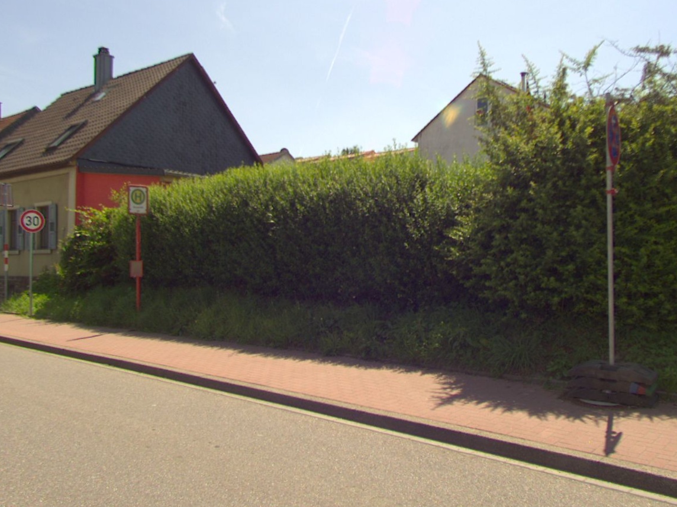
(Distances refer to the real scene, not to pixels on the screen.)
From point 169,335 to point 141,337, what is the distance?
587 mm

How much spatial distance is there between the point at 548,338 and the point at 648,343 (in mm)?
1058

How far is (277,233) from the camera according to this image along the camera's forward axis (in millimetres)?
10830

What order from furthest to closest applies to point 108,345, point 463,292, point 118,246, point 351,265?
1. point 118,246
2. point 108,345
3. point 351,265
4. point 463,292

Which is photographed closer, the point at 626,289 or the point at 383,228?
the point at 626,289

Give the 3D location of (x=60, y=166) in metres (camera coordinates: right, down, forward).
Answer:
(-9.29, -2.82, 19.78)

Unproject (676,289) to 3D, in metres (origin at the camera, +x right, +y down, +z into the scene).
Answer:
(3.84, 0.40, 6.68)

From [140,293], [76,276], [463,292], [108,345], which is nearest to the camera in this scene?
[463,292]

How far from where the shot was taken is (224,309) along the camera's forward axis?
36.3 ft

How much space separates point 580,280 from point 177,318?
7.49m

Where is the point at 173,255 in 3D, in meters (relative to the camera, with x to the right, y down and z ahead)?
(-3.64, 0.05, 13.01)

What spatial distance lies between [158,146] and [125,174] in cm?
459

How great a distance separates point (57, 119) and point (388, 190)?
21.8 m

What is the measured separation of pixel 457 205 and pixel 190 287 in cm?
685

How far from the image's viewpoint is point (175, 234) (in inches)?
497

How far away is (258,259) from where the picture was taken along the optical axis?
11.0 metres

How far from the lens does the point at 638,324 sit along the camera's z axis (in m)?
6.87

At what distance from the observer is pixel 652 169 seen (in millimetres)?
6807

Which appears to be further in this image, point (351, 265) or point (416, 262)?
point (351, 265)

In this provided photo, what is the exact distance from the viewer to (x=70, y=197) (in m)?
20.0

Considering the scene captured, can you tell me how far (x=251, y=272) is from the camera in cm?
1117

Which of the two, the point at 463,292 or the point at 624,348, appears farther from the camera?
the point at 463,292

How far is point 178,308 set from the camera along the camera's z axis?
11.7 m
